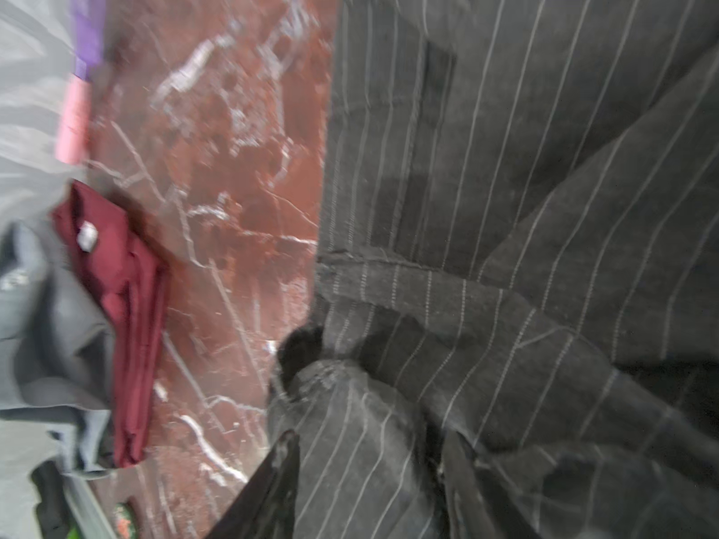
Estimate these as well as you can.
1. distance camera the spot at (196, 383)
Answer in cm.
I'd say 27.5 cm.
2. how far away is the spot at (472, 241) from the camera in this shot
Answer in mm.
125 mm.
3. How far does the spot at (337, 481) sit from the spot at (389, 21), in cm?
Around 18.1 cm.
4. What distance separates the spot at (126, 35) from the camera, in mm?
317 mm or so.
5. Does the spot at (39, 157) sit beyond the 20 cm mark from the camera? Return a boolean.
true
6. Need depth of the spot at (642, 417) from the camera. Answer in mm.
The depth is 74 mm.
